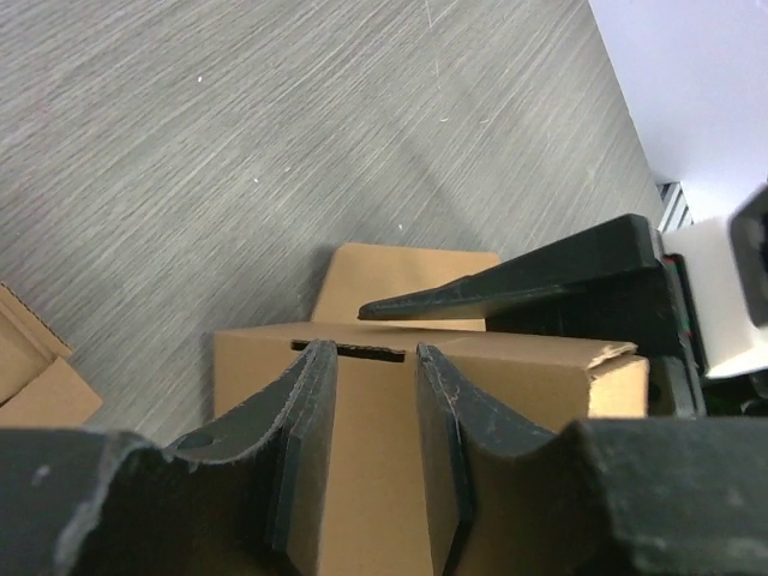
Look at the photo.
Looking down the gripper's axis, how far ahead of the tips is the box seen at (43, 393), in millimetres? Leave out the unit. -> 7
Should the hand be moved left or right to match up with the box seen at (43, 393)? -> left
